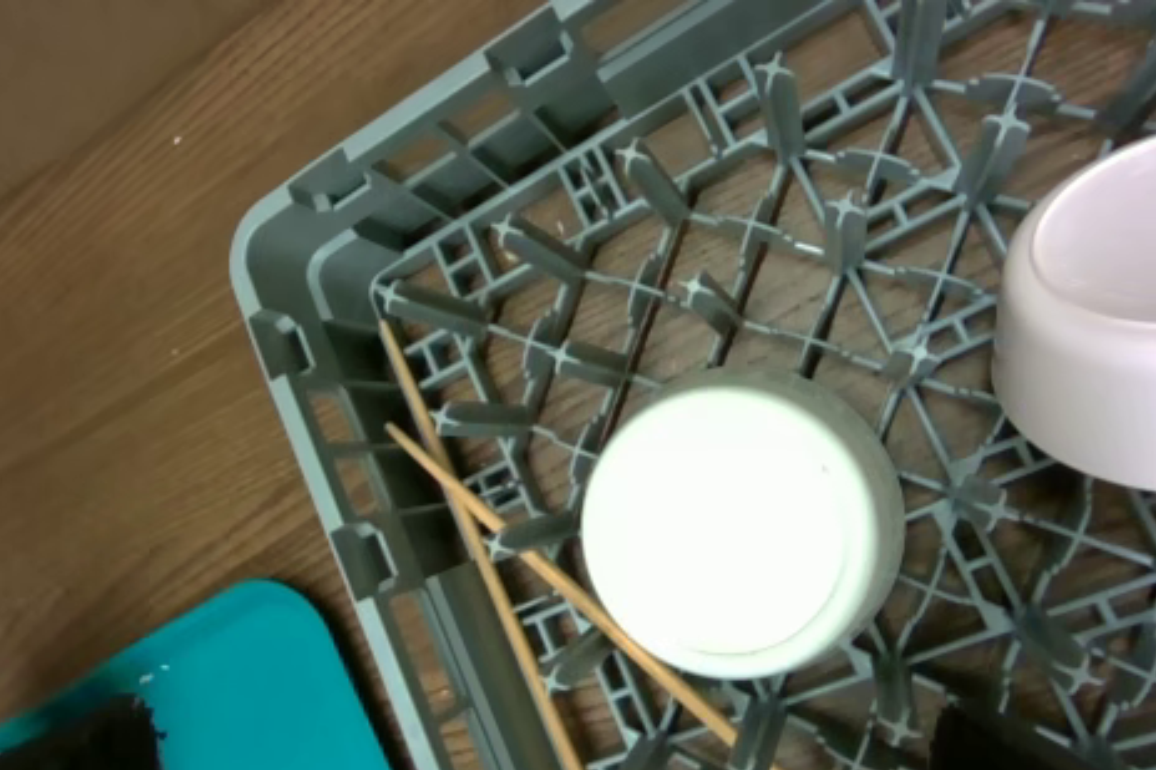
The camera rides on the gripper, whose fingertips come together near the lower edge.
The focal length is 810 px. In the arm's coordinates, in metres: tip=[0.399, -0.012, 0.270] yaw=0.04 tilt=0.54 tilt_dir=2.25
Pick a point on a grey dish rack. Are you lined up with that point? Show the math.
Grey dish rack: at (711, 183)
Where the gripper would land: (729, 552)
Gap right in the picture: about -0.019 m
Gap up in the picture: about 0.151 m
Picture right, in the arm's axes = (cos(yaw), sin(yaw)) = (cos(0.04), sin(0.04)) = (0.999, 0.040)
Picture up, in the arm's axes = (-sin(yaw), cos(yaw)) = (-0.040, 0.999)
Move = gap right * picture right + gap up * picture up = -0.019 * (0.999, 0.040) + 0.151 * (-0.040, 0.999) = (-0.025, 0.150) m
Target = tip + move = (0.399, -0.012) + (-0.025, 0.150) = (0.374, 0.138) m
Length of the move = sqrt((-0.025)^2 + 0.150^2) = 0.152 m
Lined up (within 0.02 m)? 0.152 >= 0.02, so no
